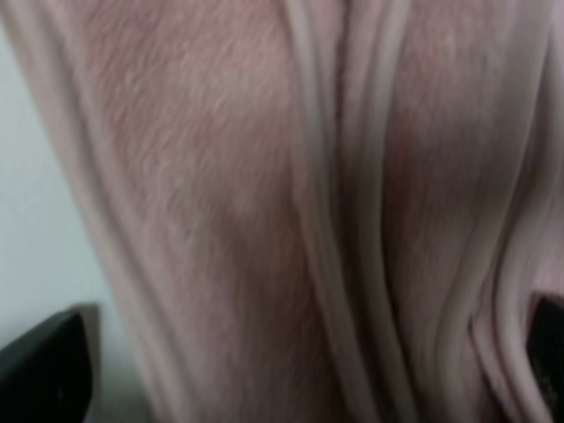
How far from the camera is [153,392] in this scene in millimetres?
128

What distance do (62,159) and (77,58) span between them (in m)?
0.023

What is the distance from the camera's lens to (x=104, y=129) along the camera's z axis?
4.84 inches

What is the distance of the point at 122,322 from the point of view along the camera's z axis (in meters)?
0.126

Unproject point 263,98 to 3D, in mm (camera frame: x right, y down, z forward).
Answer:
(-4, -27, 129)

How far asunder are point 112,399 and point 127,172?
0.174 feet

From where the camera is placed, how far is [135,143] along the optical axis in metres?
0.124

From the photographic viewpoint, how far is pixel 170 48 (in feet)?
0.418

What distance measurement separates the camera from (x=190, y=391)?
12.8cm

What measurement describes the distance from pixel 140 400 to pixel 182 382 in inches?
0.43

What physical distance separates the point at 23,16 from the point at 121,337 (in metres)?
0.075

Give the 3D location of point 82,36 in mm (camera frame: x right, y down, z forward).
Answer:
(-44, -39, 121)

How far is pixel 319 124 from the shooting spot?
0.129 metres

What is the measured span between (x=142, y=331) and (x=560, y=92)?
0.115 metres

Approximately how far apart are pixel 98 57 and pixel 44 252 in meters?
0.045

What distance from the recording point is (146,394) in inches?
5.03

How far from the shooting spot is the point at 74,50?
0.121m

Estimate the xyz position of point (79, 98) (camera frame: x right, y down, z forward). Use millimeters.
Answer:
(-45, -25, 122)
